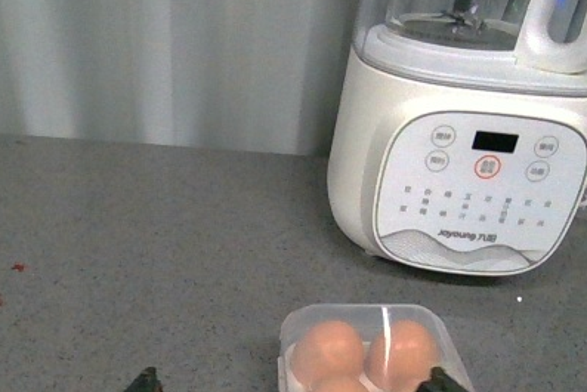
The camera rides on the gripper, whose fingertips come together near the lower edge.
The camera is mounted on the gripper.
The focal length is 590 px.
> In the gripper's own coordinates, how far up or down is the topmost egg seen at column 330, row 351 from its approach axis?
Down: 0.149 metres
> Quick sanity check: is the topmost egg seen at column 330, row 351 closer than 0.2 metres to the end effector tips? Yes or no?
No
